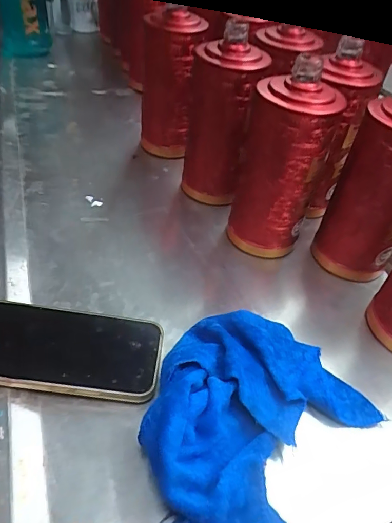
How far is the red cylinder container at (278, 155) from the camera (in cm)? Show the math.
Edge pixels: (318, 55), (245, 253)
Physical size: about 22.5 cm
Size in the image = sqrt((318 - 245)^2 + (253 - 55)^2) = 211 px
Focal length: about 410 px
Distance from the camera = focal length * physical size / size in the image = 410 * 22.5 / 211 = 43.7 cm
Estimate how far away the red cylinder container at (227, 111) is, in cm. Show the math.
Edge pixels: (244, 22), (192, 199)
Physical size: about 23.0 cm
Size in the image = sqrt((244 - 192)^2 + (199 - 22)^2) = 184 px
Distance from the camera = focal length * physical size / size in the image = 410 * 23.0 / 184 = 51.2 cm
